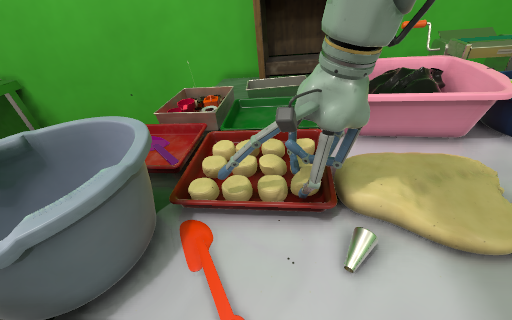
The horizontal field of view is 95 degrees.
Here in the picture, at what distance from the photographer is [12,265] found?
0.210 m

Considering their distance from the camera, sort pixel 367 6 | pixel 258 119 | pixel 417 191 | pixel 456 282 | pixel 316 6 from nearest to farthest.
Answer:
pixel 367 6 < pixel 456 282 < pixel 417 191 < pixel 258 119 < pixel 316 6

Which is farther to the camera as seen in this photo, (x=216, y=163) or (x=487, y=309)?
(x=216, y=163)

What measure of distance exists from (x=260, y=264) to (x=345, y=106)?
0.746ft

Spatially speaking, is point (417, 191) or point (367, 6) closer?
point (367, 6)

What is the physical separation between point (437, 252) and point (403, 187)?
0.092m

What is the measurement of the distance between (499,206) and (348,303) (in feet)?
0.824

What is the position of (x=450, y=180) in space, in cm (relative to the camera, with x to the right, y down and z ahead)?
(28.8, 3.0, 35.0)

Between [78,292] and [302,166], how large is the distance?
357mm

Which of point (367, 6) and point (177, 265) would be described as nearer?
point (367, 6)

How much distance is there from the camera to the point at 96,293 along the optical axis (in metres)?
0.290

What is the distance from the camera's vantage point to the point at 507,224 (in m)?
0.300

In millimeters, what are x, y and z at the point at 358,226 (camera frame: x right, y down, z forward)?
(153, 99, 353)

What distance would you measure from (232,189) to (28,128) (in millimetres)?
1743

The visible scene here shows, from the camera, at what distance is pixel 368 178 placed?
37.1 cm

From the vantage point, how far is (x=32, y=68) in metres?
1.208

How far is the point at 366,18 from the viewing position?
0.657 ft

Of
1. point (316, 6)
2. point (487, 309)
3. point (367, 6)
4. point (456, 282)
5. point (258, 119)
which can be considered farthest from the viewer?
point (316, 6)

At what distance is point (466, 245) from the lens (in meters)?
0.294

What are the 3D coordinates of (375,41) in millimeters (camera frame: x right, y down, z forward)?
(108, -107, 214)

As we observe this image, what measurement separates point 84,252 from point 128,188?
0.079m

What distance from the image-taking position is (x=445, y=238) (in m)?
0.304

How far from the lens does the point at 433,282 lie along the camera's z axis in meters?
0.279
